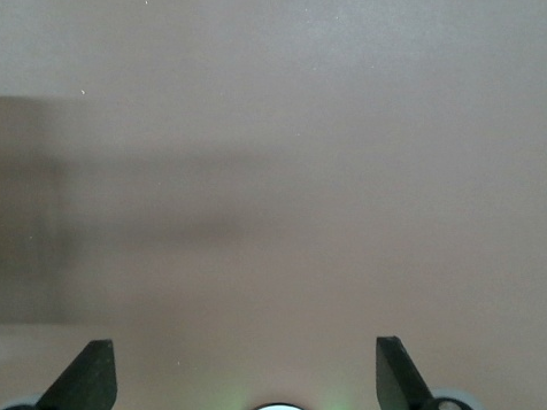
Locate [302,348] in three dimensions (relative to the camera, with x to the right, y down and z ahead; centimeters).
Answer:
(4.5, 22.3, 70.2)

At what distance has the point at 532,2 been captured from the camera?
0.557 m

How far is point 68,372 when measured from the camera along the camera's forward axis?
126mm

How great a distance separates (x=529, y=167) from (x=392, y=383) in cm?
59.1

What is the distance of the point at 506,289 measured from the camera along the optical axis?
0.665 meters

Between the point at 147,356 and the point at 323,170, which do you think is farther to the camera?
the point at 147,356

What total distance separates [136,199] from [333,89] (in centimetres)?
32.2

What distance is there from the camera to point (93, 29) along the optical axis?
1.916ft

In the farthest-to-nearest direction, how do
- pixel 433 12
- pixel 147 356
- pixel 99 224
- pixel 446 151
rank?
pixel 147 356 > pixel 99 224 > pixel 446 151 > pixel 433 12

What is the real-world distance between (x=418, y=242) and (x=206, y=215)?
312 millimetres

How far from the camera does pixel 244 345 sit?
0.703m

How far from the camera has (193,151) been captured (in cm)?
62.4

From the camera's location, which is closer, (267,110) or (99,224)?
(267,110)

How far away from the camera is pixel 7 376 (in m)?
0.734

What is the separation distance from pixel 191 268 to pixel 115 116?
24.5 centimetres

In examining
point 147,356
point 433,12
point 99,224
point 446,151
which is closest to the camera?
point 433,12

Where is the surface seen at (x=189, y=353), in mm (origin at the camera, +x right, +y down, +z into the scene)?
(-133, 233, 711)

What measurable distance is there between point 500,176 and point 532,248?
0.402 ft

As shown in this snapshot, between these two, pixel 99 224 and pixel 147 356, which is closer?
pixel 99 224

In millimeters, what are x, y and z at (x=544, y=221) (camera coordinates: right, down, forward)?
(389, 23, 634)

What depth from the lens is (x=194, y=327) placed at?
699 mm

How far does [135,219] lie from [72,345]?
0.239 meters

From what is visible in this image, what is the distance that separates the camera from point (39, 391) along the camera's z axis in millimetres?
740
